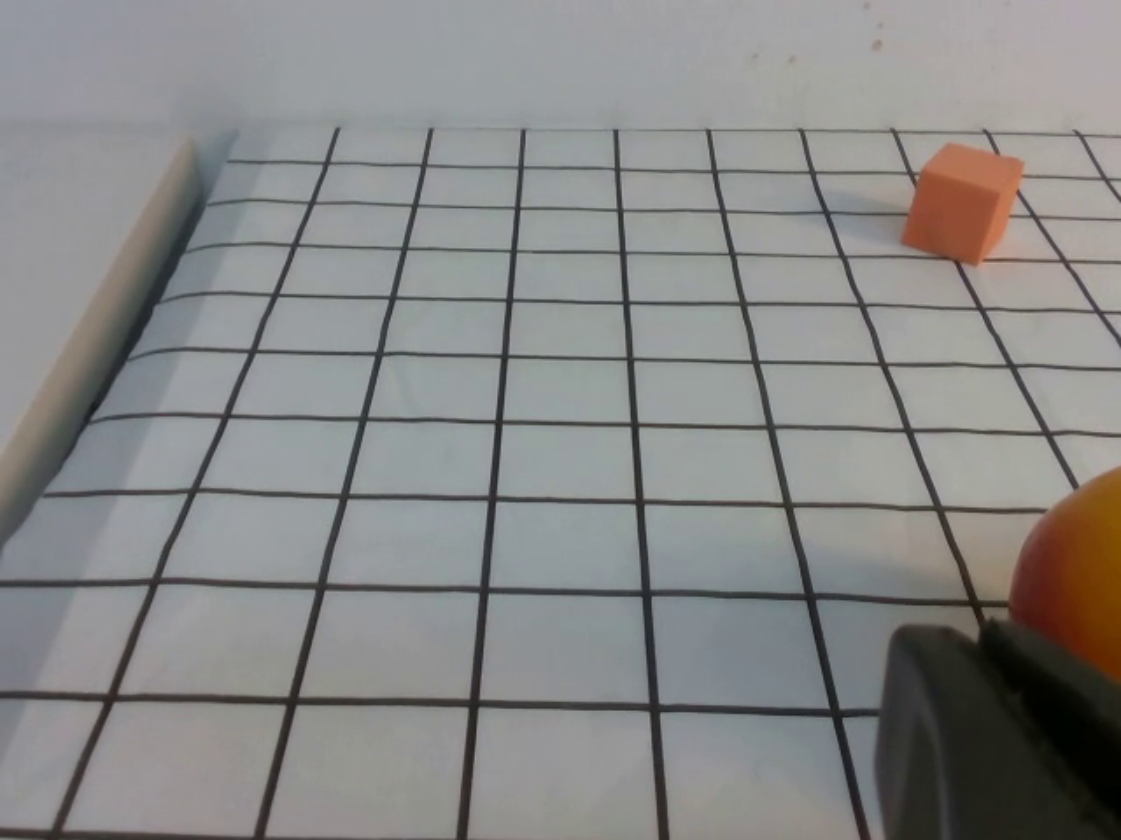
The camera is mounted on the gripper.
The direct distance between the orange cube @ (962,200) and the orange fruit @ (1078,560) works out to 26.9 cm.
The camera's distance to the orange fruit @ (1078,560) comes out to 25.4 cm.
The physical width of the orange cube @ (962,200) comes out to 4.2 cm.
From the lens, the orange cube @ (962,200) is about 48.0 cm away.
